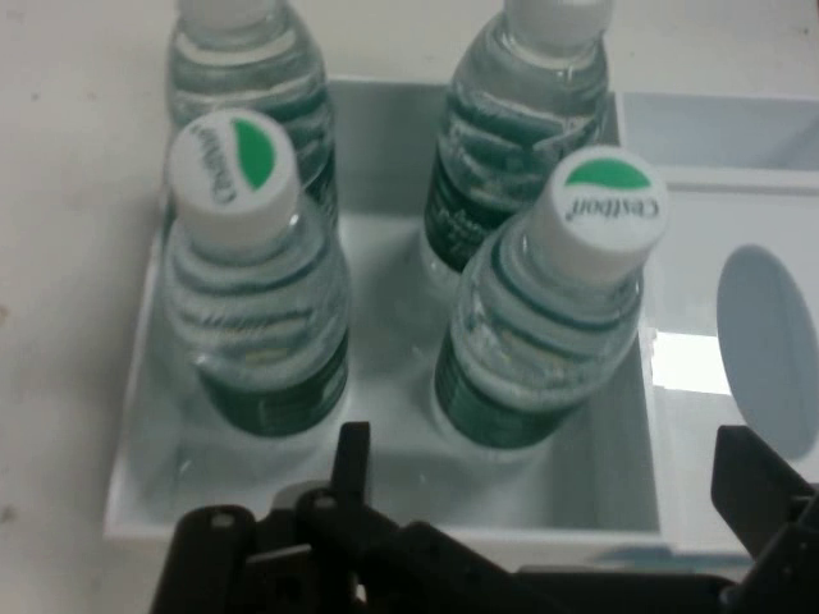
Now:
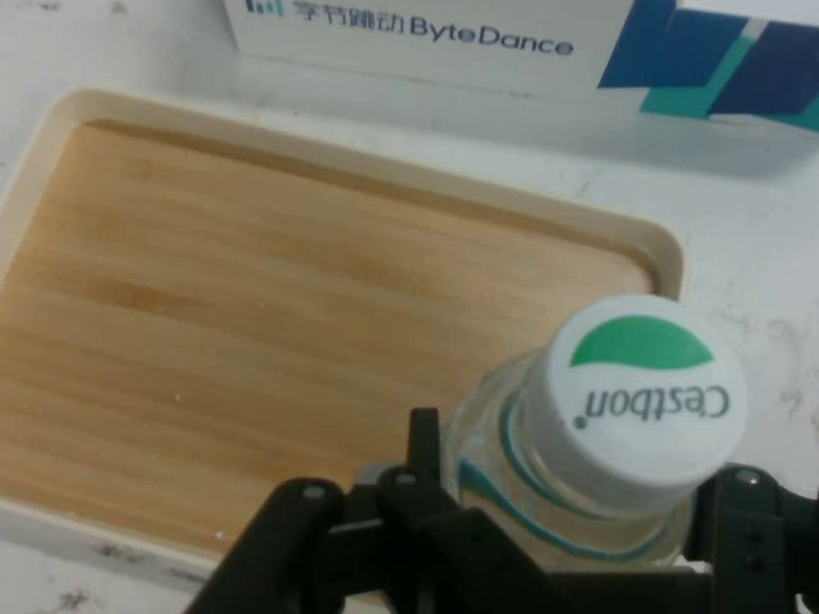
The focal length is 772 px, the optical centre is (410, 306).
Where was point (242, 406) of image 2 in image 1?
out of view
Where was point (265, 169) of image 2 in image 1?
out of view
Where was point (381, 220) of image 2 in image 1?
out of view
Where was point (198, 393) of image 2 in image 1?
out of view
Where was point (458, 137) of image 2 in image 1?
out of view
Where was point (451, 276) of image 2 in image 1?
out of view
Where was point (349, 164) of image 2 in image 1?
out of view
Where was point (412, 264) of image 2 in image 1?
out of view
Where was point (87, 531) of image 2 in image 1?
out of view
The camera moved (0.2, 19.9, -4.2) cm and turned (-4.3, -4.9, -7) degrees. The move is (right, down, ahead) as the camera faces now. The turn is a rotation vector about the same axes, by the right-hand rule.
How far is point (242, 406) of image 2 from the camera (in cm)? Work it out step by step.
In image 1: out of view, so can't triangulate
Estimated depth: about 33.4 cm
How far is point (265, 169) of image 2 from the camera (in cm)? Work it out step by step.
In image 1: out of view, so can't triangulate
Estimated depth: about 37.0 cm
